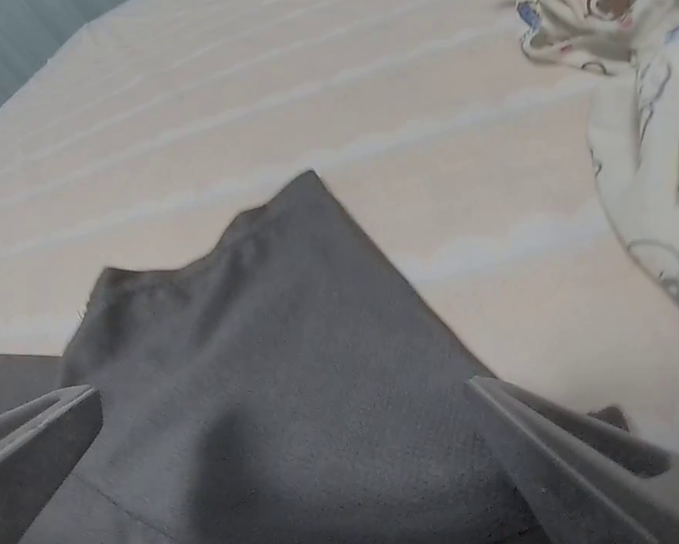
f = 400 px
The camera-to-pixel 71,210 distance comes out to 26.2 cm.
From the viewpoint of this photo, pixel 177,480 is 12.3 cm away.
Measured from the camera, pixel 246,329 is 14.7 cm away.
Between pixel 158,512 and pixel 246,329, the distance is 7.2 cm.
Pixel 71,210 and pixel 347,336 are 25.2 cm apart.
